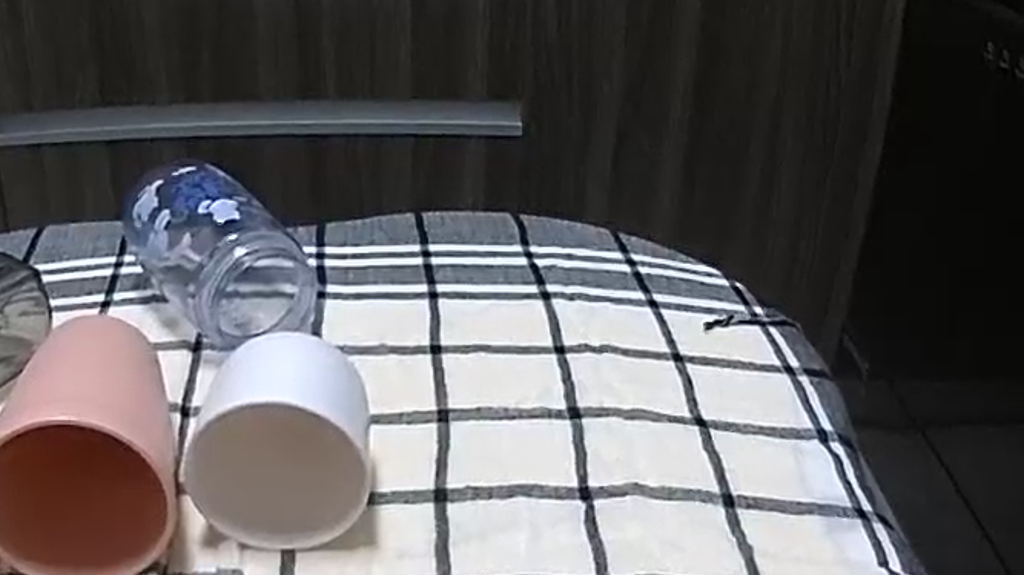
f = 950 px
**Of two statements, 'the pink cup at (74, 485) is left of the centre' and 'the pink cup at (74, 485) is right of the centre', which is true, the first or the second?**
the first

**If you cropped inward from the left edge of this photo, which would be cut off first, the pink cup at (74, 485) or the white cup at (278, 471)?**
the pink cup

**If someone accidentally deleted half the image and the white cup at (278, 471) survived, which half went, right or left?**
right

